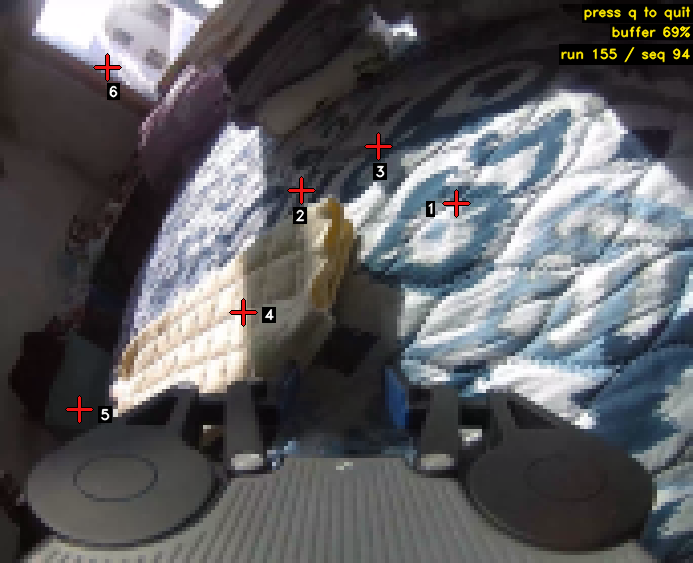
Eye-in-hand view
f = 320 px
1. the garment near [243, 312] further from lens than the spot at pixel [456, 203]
Yes.
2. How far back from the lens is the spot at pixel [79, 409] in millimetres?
1023
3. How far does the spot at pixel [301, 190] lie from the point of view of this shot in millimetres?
303
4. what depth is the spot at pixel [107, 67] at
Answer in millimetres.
1187
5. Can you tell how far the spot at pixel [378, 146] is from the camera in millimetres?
246
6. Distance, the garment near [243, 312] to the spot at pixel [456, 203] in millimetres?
167
